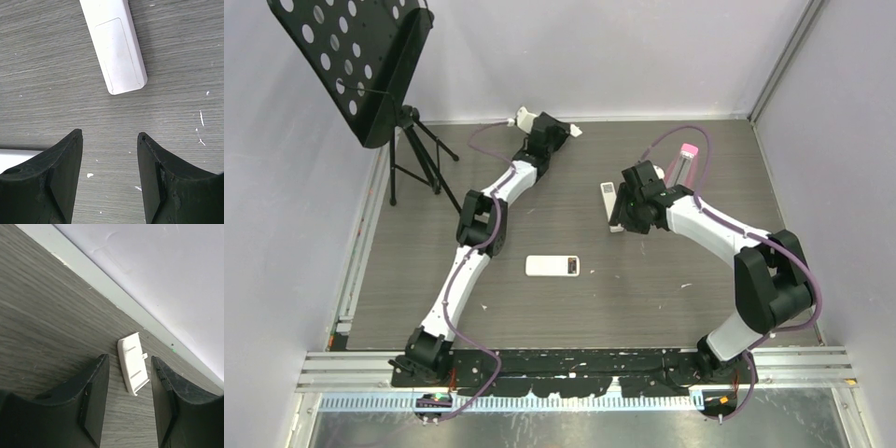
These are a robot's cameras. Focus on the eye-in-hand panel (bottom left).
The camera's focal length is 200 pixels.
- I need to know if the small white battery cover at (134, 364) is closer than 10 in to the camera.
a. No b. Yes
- b. Yes
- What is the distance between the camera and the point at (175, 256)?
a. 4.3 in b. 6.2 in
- b. 6.2 in
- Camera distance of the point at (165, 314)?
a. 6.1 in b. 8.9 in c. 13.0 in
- b. 8.9 in
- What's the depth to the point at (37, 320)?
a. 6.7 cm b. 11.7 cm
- b. 11.7 cm
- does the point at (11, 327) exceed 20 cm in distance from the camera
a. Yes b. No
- b. No
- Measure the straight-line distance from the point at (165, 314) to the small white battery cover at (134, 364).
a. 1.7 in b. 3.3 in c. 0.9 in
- b. 3.3 in
